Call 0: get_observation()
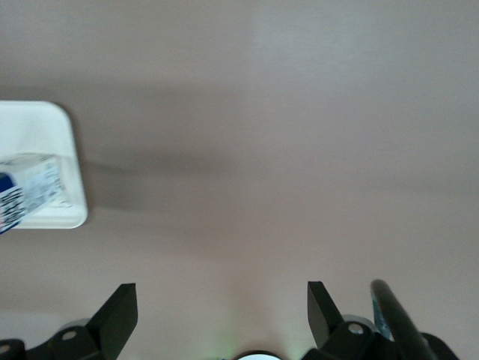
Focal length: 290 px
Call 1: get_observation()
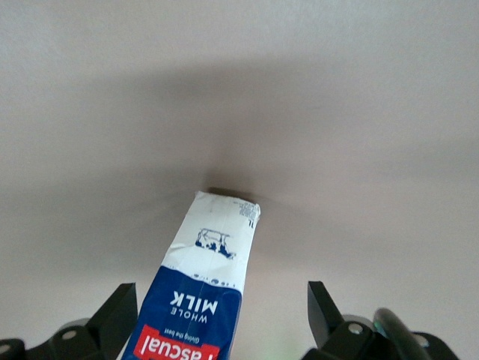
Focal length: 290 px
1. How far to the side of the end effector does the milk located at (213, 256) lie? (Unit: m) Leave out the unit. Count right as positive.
-0.009
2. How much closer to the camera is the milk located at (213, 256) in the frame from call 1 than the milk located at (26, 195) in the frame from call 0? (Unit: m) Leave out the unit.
0.184
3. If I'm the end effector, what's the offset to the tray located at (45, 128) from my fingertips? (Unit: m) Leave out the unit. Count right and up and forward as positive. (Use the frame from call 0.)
[-0.292, 0.109, 0.300]
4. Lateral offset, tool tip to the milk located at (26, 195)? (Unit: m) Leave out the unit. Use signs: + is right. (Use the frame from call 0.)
-0.288
